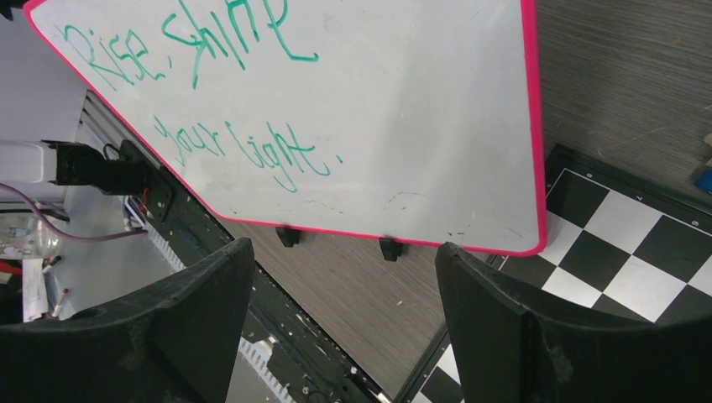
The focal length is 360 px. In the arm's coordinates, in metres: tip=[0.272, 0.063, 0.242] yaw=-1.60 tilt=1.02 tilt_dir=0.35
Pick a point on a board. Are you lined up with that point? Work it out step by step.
Board: pixel (337, 115)
Going straight down, the gripper lands at: (460, 234)
Error right in the image ≈ -0.064 m
Error up in the image ≈ 0.087 m
Image right, in the arm's axes = (cos(yaw), sin(yaw)) = (cos(-1.60), sin(-1.60)) = (-0.029, -1.000)
Image up, in the arm's axes = (-sin(yaw), cos(yaw)) = (1.000, -0.029)
Move = error right × image right + error up × image up = -0.064 × (-0.029, -1.000) + 0.087 × (1.000, -0.029) = (0.089, 0.061) m
Goal = tip + move = (0.272, 0.063) + (0.089, 0.061) = (0.361, 0.124) m
Distance to move = √(0.089² + 0.061²) = 0.108 m
Lined up (within 0.02 m)? 0.108 ≥ 0.02, so no
